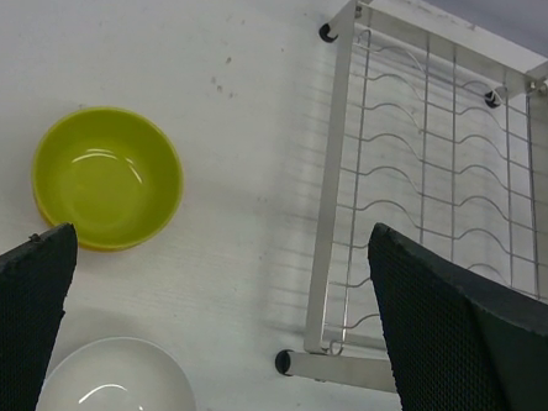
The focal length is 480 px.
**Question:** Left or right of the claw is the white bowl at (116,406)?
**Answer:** Easy: left.

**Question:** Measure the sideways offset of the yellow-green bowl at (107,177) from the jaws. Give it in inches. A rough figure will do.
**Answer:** It's 4 in to the left.

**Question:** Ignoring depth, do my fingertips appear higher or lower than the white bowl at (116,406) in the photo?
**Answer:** The fingertips are higher in the photo.

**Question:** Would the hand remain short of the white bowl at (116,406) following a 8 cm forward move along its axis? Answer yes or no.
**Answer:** no

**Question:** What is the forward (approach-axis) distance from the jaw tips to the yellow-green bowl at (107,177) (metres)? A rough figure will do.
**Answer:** The yellow-green bowl at (107,177): 0.19 m.

